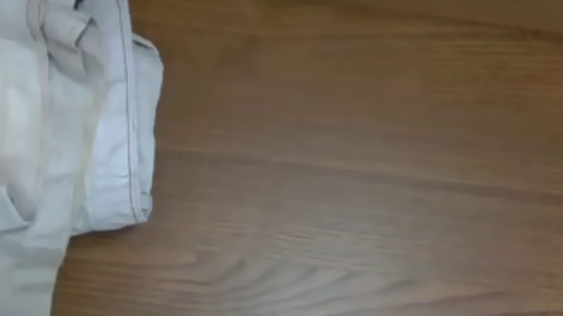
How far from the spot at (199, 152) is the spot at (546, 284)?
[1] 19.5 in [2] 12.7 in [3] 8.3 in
2
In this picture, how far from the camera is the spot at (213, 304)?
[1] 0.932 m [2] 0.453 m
2
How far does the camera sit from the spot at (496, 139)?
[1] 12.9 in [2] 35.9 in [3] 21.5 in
3
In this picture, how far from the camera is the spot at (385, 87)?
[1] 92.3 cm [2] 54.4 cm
2
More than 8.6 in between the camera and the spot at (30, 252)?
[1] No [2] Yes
2
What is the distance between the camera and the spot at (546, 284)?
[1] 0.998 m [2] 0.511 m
2
